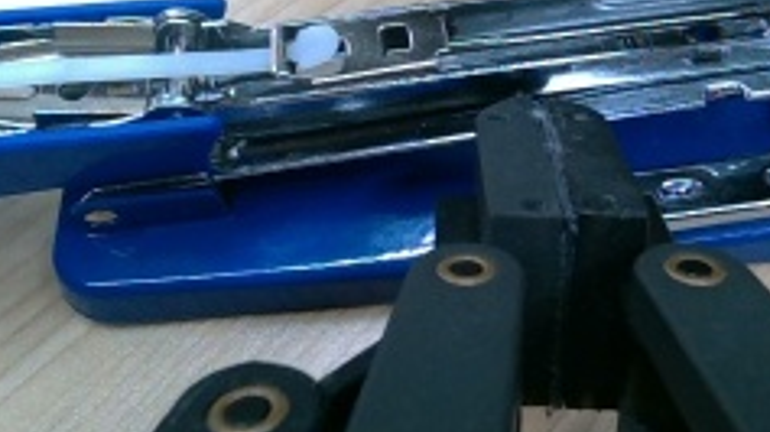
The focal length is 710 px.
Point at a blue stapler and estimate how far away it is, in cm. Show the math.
Position in the image: (251, 151)
Endpoints: (326, 17), (354, 304)
Size in pixels = √((354 − 326)² + (304 − 17)²) = 288 px
True size ≈ 4.4 cm
Distance = focal length × true size ÷ size in pixels = 710 × 4.4 ÷ 288 = 10.8 cm
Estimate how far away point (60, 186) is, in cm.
9.8
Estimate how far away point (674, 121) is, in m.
0.121
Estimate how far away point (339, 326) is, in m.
0.112
